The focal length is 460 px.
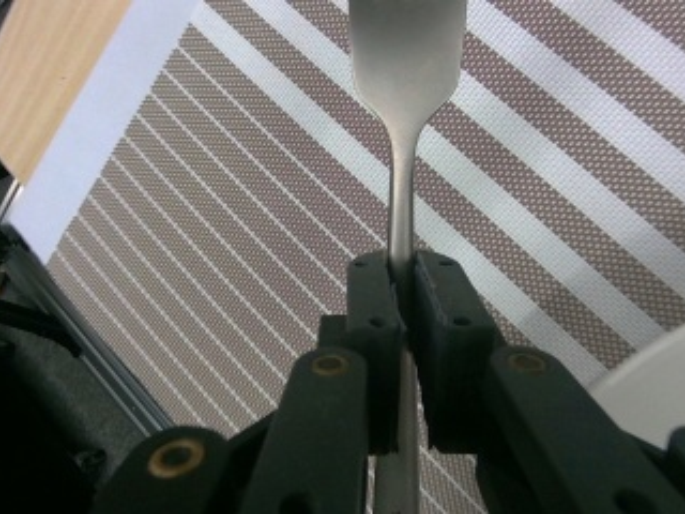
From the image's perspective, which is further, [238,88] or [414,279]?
[238,88]

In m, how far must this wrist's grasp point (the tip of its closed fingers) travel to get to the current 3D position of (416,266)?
0.02

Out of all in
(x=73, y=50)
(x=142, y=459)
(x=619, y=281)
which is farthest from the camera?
(x=73, y=50)

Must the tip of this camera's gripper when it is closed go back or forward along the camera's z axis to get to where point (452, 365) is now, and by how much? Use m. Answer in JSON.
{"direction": "back", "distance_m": 0.040}

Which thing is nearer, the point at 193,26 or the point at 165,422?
the point at 193,26

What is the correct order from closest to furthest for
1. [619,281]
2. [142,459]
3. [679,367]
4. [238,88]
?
[142,459]
[679,367]
[619,281]
[238,88]

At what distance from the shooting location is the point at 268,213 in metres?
0.20

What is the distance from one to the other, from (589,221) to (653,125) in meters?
0.04

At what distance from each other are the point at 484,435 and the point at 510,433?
0.043 feet

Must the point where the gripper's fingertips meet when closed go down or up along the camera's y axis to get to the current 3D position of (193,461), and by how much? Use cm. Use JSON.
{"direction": "down", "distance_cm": 1.7}

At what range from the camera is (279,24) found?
19.6 cm

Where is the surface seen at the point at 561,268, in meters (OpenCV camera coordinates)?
(0.078, 0.004, 0.162)

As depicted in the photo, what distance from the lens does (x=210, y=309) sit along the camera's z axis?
0.723 ft

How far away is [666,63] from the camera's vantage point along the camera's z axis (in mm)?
145

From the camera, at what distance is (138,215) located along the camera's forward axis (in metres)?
0.23

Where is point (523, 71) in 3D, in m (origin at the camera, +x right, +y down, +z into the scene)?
(0.065, -0.066, 0.162)

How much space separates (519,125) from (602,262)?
0.06 m

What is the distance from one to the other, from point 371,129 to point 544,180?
0.07m

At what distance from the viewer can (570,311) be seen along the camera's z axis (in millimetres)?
162

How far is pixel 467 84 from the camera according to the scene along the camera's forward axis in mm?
169

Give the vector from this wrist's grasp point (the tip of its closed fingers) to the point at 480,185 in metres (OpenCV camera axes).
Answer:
(0.037, -0.033, 0.059)

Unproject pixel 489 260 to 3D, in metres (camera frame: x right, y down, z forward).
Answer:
(0.055, 0.001, 0.171)

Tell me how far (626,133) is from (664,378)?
0.08 metres

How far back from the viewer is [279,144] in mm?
200

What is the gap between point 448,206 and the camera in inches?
6.91

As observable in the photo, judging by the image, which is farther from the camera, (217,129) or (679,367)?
(217,129)

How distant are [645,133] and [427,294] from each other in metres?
0.12
